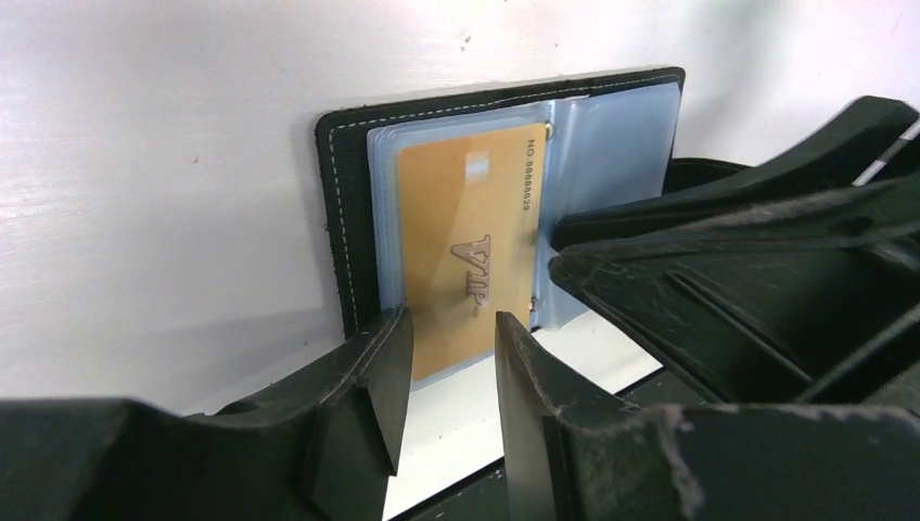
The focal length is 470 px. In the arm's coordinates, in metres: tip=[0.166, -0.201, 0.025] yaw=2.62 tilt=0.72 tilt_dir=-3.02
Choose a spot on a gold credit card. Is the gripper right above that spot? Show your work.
Gold credit card: at (471, 178)
Spot straight below the gripper: (434, 303)
Gap right in the picture ≈ 0.013 m
Gap up in the picture ≈ 0.041 m
Picture right, in the arm's axes = (cos(yaw), sin(yaw)) = (cos(2.62), sin(2.62)) = (-0.867, 0.498)
Picture up, in the arm's axes = (-sin(yaw), cos(yaw)) = (-0.498, -0.867)
Move = gap right · picture right + gap up · picture up = 0.013 · (-0.867, 0.498) + 0.041 · (-0.498, -0.867) = (-0.032, -0.029) m
Goal = tip + move = (0.166, -0.201) + (-0.032, -0.029) = (0.134, -0.230) m
Distance to move = √((-0.032)² + (-0.029)²) = 0.043 m
Lined up (within 0.02 m)? 0.043 ≥ 0.02, so no
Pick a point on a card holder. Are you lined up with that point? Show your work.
Card holder: at (602, 124)
Spot straight below the gripper: (434, 303)
Gap right in the picture ≈ 0.074 m
Gap up in the picture ≈ 0.050 m
Picture right, in the arm's axes = (cos(yaw), sin(yaw)) = (cos(2.62), sin(2.62)) = (-0.867, 0.498)
Picture up, in the arm's axes = (-sin(yaw), cos(yaw)) = (-0.498, -0.867)
Move = gap right · picture right + gap up · picture up = 0.074 · (-0.867, 0.498) + 0.050 · (-0.498, -0.867) = (-0.089, -0.006) m
Goal = tip + move = (0.166, -0.201) + (-0.089, -0.006) = (0.077, -0.207) m
Distance to move = √((-0.089)² + (-0.006)²) = 0.089 m
Lined up (within 0.02 m)? 0.089 ≥ 0.02, so no
